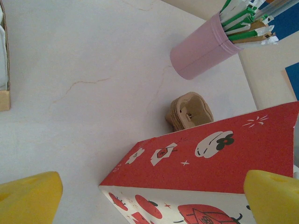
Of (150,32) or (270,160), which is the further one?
(150,32)

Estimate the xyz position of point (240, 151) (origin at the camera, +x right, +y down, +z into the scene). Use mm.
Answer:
(67, 30, 136)

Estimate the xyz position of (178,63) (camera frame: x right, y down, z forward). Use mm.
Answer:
(75, -128, 484)

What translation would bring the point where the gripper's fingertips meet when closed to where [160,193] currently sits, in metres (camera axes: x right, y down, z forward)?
(0.009, 0.041, 0.075)

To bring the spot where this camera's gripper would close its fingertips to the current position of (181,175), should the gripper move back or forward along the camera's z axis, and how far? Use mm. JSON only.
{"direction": "forward", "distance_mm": 65}

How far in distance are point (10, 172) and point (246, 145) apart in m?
0.28

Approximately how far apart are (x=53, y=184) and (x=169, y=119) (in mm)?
332

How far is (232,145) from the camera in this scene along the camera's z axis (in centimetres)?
14.9

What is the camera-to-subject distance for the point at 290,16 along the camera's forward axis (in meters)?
0.68

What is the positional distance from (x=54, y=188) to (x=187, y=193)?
9.3 centimetres

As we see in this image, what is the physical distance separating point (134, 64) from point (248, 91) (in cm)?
53.7

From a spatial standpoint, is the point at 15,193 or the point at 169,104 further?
the point at 169,104

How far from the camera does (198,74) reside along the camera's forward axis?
49.4 centimetres

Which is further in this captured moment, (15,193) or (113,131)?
(113,131)

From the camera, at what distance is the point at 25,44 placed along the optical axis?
11.52 inches

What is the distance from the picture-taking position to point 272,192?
73 millimetres

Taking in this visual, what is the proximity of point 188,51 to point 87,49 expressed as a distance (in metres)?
0.24

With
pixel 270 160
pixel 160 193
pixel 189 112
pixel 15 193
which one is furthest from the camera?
pixel 189 112

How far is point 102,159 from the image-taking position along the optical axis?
0.31m

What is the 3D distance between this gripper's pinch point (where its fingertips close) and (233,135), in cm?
9.9

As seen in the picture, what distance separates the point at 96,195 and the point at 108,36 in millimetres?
315

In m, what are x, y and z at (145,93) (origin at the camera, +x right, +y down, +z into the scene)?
(-0.009, -0.041, 0.411)

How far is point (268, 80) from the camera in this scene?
0.74 meters

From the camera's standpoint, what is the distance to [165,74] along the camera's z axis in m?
0.47

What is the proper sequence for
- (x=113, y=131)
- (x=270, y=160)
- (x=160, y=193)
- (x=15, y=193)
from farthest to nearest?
1. (x=113, y=131)
2. (x=160, y=193)
3. (x=270, y=160)
4. (x=15, y=193)

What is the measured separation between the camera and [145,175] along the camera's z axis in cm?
20.6

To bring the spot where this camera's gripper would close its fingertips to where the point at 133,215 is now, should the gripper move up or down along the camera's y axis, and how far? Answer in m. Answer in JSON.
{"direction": "down", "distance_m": 0.116}
